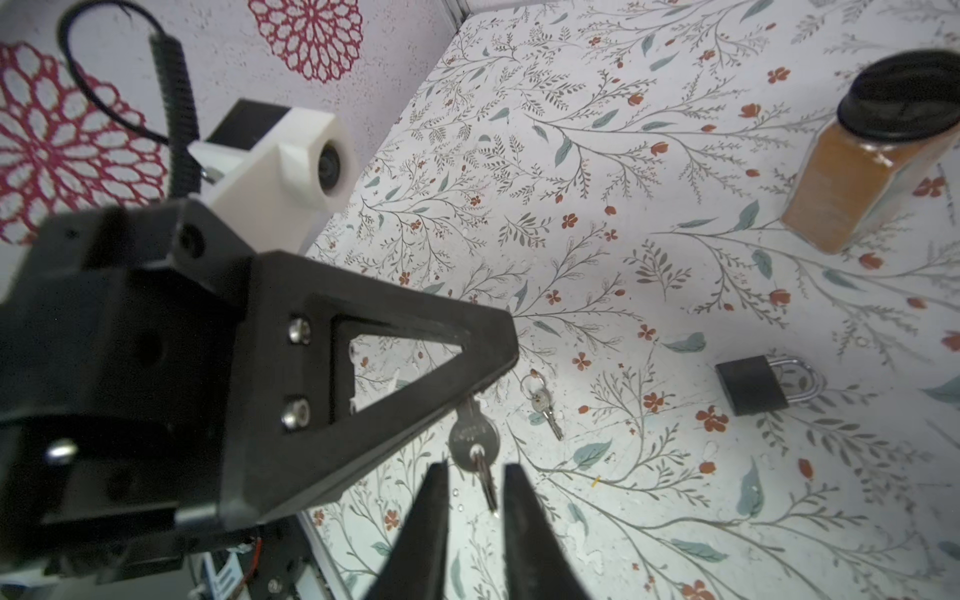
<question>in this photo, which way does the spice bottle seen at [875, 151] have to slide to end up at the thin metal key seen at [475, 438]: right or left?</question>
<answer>left</answer>
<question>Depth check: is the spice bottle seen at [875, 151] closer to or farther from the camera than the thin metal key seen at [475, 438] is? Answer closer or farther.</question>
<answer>farther</answer>
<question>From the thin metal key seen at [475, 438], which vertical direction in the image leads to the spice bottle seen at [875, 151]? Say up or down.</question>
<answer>up</answer>
